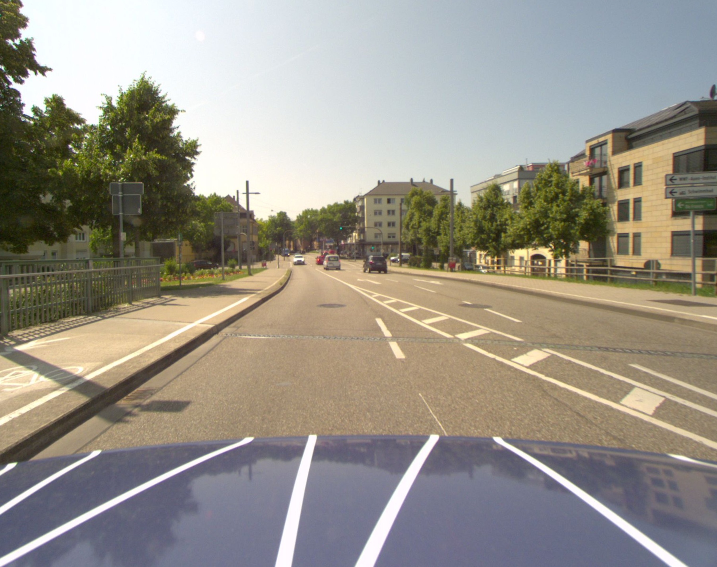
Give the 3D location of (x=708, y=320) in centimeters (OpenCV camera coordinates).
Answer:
(729, 73, 874)

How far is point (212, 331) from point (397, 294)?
8207 millimetres

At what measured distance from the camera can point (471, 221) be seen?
31.6 m

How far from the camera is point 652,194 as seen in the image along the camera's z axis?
2891cm

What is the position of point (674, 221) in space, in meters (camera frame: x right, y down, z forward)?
(21.25, -4.37, 27.40)

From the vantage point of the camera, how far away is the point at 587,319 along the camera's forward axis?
31.1 feet

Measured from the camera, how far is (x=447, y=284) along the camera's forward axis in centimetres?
1986

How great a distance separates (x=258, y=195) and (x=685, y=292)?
2452 centimetres

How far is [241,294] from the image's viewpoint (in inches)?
539

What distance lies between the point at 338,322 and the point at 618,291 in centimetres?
1139

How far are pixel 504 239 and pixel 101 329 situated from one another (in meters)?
23.5

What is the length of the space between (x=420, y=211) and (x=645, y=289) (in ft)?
125

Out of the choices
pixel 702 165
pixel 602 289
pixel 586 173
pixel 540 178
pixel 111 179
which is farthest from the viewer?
pixel 586 173

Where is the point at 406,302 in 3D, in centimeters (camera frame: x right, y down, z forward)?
(144, 57, 1183)

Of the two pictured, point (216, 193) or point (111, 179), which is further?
point (216, 193)

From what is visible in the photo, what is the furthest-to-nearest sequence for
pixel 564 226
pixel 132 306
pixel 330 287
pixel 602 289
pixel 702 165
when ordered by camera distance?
pixel 702 165 → pixel 564 226 → pixel 330 287 → pixel 602 289 → pixel 132 306

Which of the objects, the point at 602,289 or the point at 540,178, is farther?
the point at 540,178

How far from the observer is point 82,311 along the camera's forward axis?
7.40 meters

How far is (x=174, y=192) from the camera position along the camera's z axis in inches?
521

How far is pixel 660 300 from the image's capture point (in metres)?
11.9

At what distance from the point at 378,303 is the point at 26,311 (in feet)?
29.0

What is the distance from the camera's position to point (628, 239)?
3157 cm
